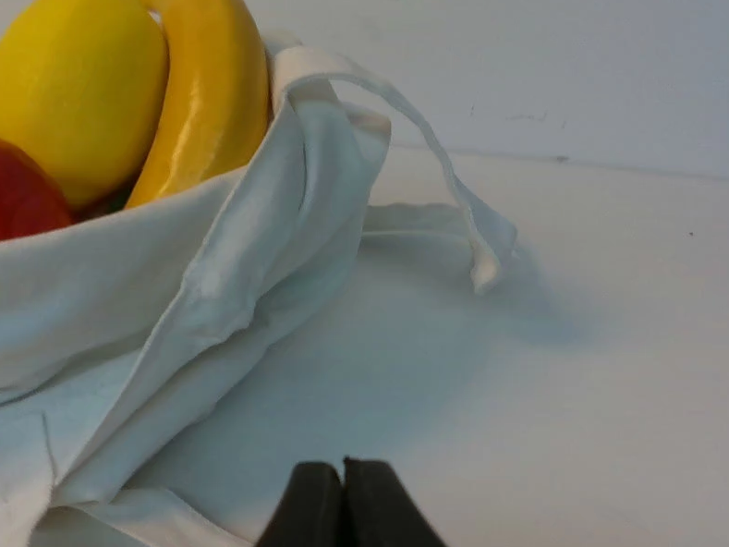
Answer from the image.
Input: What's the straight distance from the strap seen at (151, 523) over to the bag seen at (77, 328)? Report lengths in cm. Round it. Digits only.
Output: 8
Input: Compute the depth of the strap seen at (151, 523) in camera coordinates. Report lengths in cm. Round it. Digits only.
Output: 28
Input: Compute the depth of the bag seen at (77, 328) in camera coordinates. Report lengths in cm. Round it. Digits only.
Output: 25
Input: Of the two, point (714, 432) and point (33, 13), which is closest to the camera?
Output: point (33, 13)
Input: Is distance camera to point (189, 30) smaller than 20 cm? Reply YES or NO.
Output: NO
